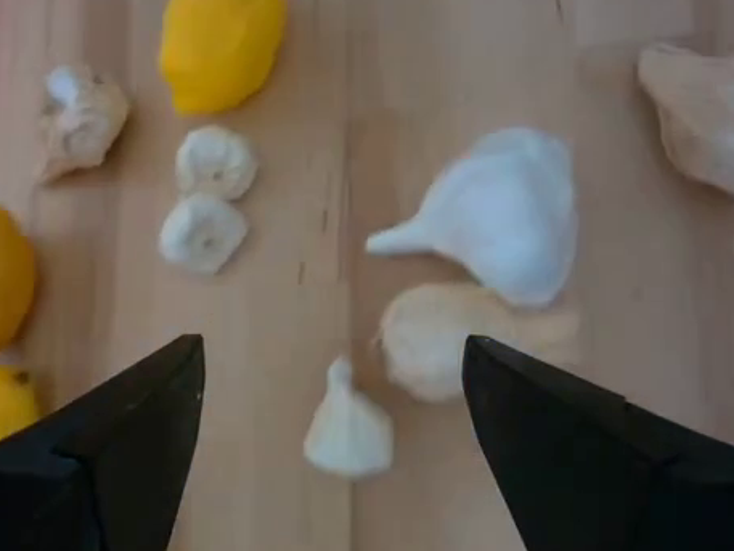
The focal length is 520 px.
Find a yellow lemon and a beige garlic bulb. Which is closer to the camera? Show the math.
Yellow lemon: at (224, 20), depth ≈ 20.4 cm
Beige garlic bulb: at (728, 98), depth ≈ 16.2 cm
Comparison: 16.2 < 20.4
Closer: beige garlic bulb
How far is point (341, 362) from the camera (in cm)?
21.5
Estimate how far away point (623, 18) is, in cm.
20.2
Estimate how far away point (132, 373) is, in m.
0.09
